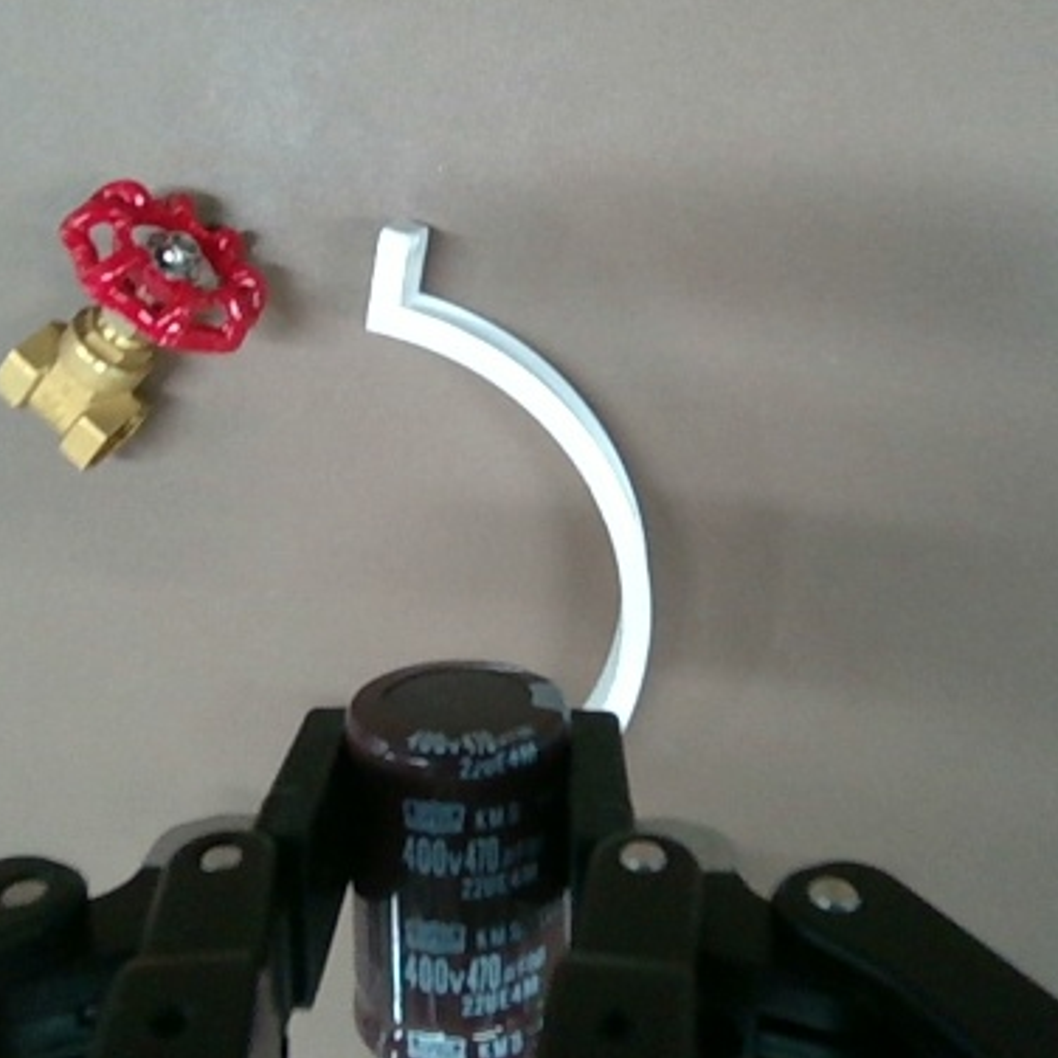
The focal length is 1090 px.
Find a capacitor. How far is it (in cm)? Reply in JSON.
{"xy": [457, 744], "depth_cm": 13.2}
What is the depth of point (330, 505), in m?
0.305
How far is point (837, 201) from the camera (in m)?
0.276
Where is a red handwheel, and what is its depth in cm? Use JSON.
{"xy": [164, 271], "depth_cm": 26.0}
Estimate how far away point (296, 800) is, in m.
0.133
